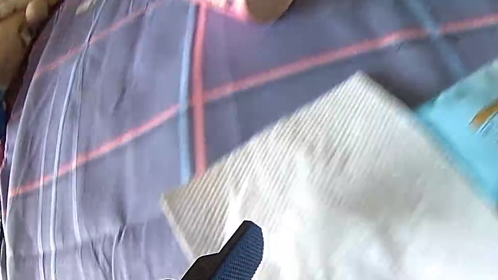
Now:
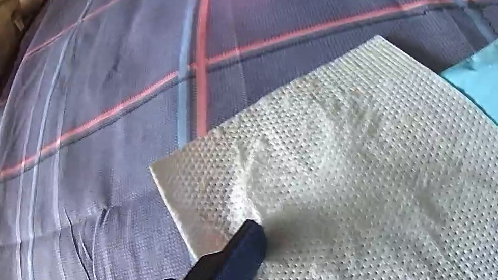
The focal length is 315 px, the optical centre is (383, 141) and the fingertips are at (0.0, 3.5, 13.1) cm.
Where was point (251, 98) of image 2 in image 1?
[244, 135]
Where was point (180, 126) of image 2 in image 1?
[182, 157]
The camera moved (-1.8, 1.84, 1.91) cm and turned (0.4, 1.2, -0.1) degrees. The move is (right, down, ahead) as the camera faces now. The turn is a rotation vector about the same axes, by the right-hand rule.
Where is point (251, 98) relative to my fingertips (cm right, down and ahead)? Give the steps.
In image 1: (244, 135)
Lens distortion: small
Without the rotation = (244, 135) rotated by (-0.4, -1.2, 0.1) degrees = (236, 137)
Disparity in y = 137 − 98 = 39 px
Pixels from centre = 137 − 141 = -4 px
Depth = (focal length × move down − pixels from centre × move ahead) ÷ disparity = (315 × 1.84 − (-4) × 1.91) ÷ 39 = (579.6 − (-7.64)) ÷ 39 = 587.24 ÷ 39 = 15.1 cm
Right of the camera ≈ -6.7 cm
Down from the camera ≈ -2.2 cm
Offset = (right, down, depth) − fingertips = (-6.7, -2.2, 15.1) − (0.0, 3.5, 13.1) = (-6.7, -5.7, 2.0) cm
Between the fingers? no
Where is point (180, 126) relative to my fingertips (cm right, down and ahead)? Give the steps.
In image 1: (182, 157)
Lens distortion: too large to triangulate
Depth by eye ≈ 13.6 cm
Right of the camera ≈ -10.3 cm
Down from the camera ≈ -0.8 cm
Offset = (right, down, depth) − fingertips = (-10.3, -0.8, 13.6) − (0.0, 3.5, 13.1) = (-10.3, -4.3, 0.5) cm
Between the fingers? no
